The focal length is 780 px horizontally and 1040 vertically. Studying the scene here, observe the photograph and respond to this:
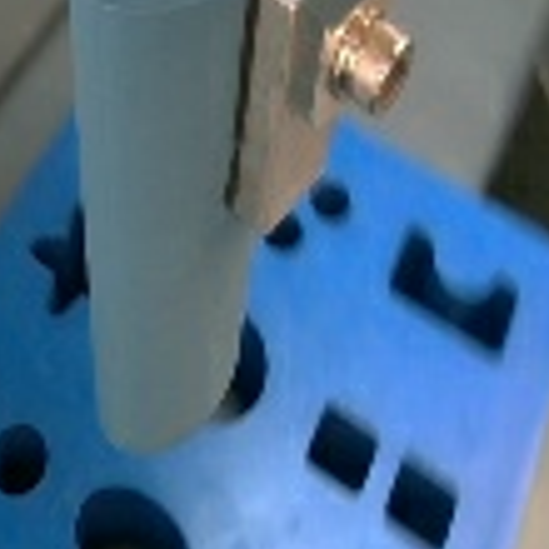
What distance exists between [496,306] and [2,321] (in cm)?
21.3

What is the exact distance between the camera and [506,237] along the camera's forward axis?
1.193ft

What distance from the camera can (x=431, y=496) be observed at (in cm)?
31.7

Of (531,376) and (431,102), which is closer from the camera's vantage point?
(531,376)

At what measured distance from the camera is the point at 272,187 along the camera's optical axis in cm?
13.6

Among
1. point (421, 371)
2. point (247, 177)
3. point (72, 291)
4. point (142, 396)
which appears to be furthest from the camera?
point (72, 291)

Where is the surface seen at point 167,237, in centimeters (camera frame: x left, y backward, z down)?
(2.0, -14.1, -0.5)

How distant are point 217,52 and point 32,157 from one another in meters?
0.314

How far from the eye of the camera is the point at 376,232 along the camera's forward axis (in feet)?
1.167

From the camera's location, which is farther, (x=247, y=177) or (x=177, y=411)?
(x=177, y=411)

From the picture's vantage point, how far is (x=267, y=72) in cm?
12.1

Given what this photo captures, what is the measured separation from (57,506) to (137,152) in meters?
0.182

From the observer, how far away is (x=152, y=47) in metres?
0.112

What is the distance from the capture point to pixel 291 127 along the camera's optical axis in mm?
131

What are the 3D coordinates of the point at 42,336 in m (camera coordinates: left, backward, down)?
(0.095, -0.310, 0.019)

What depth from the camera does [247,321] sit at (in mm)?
330

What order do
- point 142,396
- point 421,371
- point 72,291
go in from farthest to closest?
point 72,291, point 421,371, point 142,396

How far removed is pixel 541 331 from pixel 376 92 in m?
0.252

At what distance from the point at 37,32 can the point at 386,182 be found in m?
0.217

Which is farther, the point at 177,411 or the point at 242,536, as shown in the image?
the point at 242,536

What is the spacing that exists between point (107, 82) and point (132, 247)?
0.030 m

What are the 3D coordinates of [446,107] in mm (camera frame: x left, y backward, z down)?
(-96, -462, -71)

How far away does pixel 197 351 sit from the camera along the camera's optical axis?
169 mm
